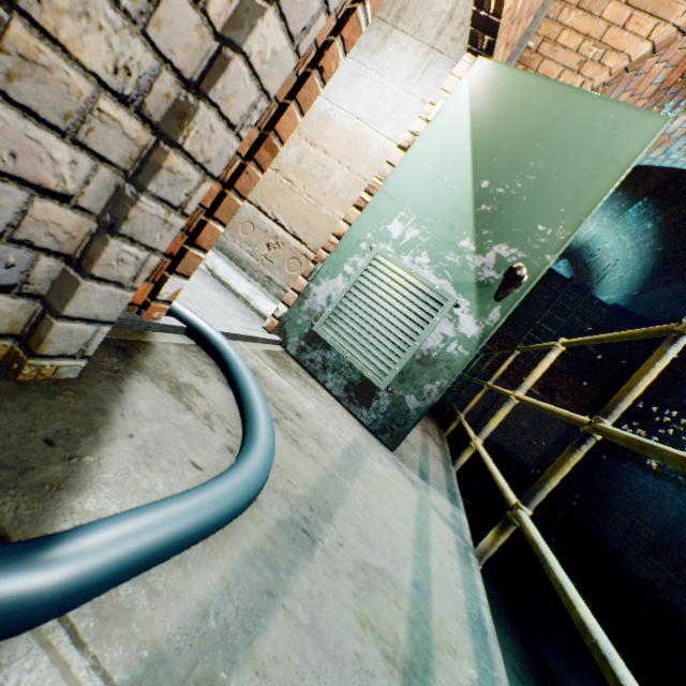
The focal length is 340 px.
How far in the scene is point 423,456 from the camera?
2307 millimetres

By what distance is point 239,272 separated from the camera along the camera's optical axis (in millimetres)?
2703

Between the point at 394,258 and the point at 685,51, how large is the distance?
2.61 m

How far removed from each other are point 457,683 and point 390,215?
2020 mm

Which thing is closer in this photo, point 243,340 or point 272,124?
point 272,124

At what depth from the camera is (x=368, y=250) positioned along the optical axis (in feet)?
6.89

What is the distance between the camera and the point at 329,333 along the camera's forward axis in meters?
2.08

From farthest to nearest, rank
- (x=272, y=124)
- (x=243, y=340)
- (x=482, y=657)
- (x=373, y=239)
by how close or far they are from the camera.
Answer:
1. (x=373, y=239)
2. (x=243, y=340)
3. (x=272, y=124)
4. (x=482, y=657)

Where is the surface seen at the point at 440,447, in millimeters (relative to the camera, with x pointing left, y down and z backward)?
(-835, 900, -2953)

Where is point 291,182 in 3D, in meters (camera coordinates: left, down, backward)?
(0.40, -1.24, -2.66)

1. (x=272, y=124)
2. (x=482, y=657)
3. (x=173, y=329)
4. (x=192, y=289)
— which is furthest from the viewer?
(x=192, y=289)

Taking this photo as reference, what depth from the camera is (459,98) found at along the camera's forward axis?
2.04 m

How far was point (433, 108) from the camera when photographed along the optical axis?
2.08m

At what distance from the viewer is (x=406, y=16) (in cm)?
247

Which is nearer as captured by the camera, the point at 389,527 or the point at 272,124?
the point at 272,124

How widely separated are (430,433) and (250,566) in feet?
9.17

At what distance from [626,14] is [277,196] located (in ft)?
8.00

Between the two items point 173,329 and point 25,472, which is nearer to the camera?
point 25,472

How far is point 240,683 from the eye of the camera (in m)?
0.48

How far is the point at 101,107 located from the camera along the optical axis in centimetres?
53

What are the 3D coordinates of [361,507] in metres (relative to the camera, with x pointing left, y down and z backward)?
(-0.06, 0.54, -1.13)

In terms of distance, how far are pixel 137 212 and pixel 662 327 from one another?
187 centimetres

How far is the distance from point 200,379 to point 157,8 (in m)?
0.91
